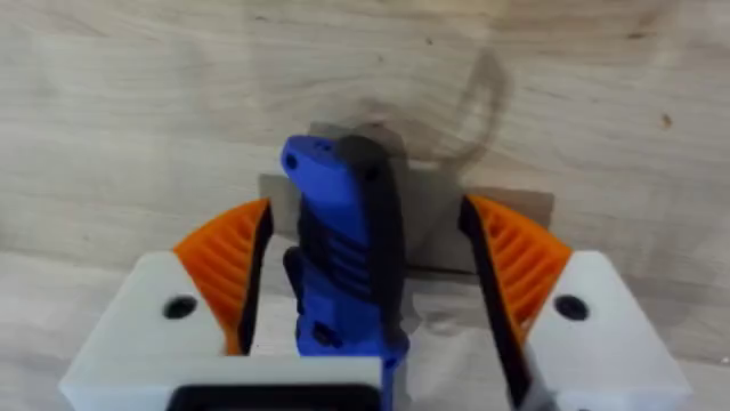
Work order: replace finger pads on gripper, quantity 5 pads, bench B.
At what distance from the camera does the spot at (341, 263) appear? Give it in cm.
Answer: Roughly 17.5 cm.
Give me the depth of the spot at pixel (131, 161). Give it in cm.
Answer: Roughly 22.6 cm.
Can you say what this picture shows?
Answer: A gripper with white and orange fingers is positioned over a blue and black handheld object on a pale, wood-grained surface.
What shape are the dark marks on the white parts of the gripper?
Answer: They are round, like small dark holes or screw heads.
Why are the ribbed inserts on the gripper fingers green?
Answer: They aren't green; the ribbed inserts are orange.
Depth estimate for the spot at pixel (548, 27), please. Give it in cm.
Answer: Roughly 16.2 cm.
distance from camera to the spot at pixel (702, 264)? Give it in cm.
Answer: Roughly 19.1 cm.
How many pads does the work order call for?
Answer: 5 pads
